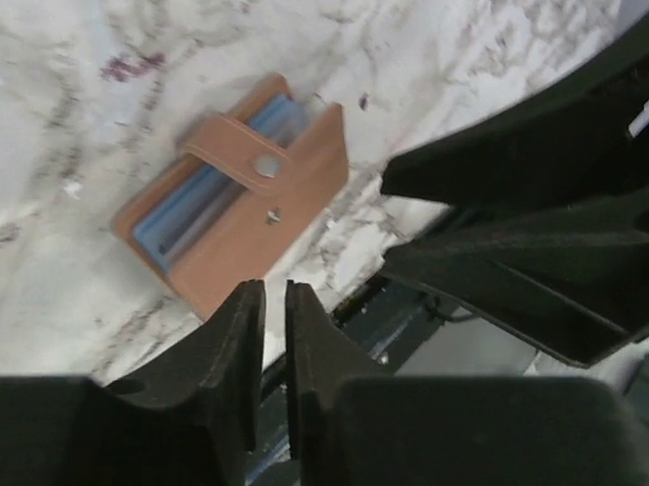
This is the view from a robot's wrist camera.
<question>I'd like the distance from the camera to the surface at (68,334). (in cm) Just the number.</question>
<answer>20.2</answer>
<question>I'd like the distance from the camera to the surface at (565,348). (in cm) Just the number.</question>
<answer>17.8</answer>
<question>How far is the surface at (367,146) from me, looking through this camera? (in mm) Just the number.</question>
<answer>309</answer>
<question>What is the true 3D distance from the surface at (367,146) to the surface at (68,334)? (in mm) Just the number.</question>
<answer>198</answer>
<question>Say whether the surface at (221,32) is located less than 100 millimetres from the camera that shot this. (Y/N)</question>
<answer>N.</answer>
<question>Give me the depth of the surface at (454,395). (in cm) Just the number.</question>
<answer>3.4</answer>
